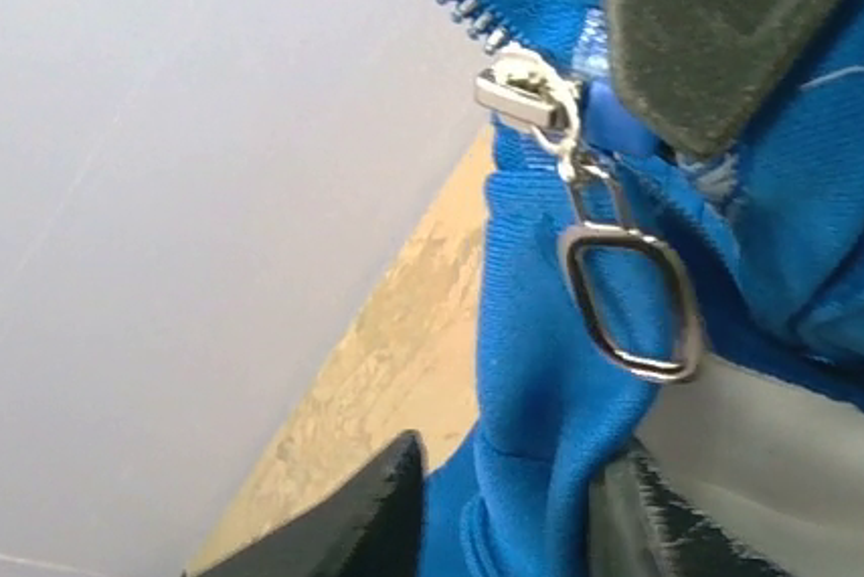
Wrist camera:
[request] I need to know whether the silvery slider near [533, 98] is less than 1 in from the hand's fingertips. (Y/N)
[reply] N
